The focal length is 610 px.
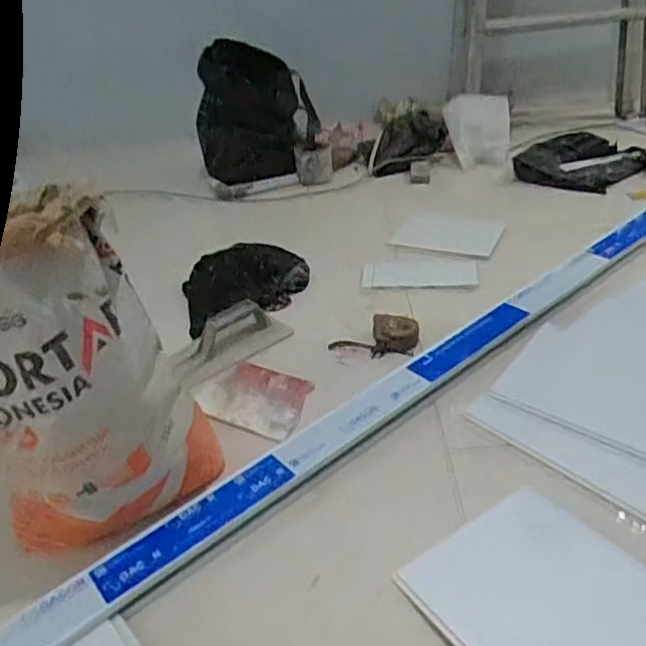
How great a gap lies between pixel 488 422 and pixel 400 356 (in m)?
0.200

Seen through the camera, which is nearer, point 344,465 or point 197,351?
point 344,465

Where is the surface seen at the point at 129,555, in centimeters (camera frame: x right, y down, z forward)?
(-20.6, 24.8, 65.4)

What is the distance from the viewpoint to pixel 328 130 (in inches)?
74.58

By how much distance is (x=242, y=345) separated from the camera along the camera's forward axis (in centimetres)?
101.6

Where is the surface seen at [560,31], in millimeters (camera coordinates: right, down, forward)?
(642, -789, 1659)

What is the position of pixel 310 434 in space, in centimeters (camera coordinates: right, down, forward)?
(-1.6, 14.0, 77.0)

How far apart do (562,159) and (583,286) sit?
23.61 inches

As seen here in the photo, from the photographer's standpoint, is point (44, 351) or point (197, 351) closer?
point (44, 351)

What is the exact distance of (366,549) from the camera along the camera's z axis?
2.437 ft

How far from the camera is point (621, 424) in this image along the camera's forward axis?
3.440ft

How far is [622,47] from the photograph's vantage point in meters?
1.650

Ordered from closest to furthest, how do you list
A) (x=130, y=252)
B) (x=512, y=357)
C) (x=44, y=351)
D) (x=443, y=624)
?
(x=44, y=351) < (x=443, y=624) < (x=512, y=357) < (x=130, y=252)

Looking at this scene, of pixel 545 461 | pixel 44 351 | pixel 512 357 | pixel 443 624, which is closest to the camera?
pixel 44 351

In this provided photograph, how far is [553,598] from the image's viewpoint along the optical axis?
0.590 metres

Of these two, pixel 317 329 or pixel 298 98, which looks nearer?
pixel 317 329

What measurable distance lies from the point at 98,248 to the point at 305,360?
445 mm

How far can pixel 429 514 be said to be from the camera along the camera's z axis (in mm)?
793

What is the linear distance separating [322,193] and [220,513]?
102.7cm

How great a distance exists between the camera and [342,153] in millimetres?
1781

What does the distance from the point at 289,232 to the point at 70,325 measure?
1.004 meters

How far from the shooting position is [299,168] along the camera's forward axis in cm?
155.6

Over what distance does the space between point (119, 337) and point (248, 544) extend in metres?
0.277
